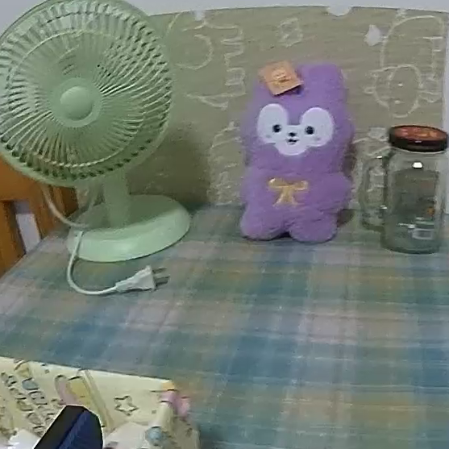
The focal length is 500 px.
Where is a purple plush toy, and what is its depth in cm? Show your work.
Pixel: (299, 132)
Opposite edges: (245, 152), (345, 153)
Apparent size = sqrt((345 - 245)^2 + (153 - 152)^2) = 100 px
True size: about 12.2 cm
Depth = focal length * true size / apparent size = 500 * 12.2 / 100 = 61.0 cm
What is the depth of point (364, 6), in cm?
55.3
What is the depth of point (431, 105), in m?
0.60
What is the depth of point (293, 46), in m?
0.59
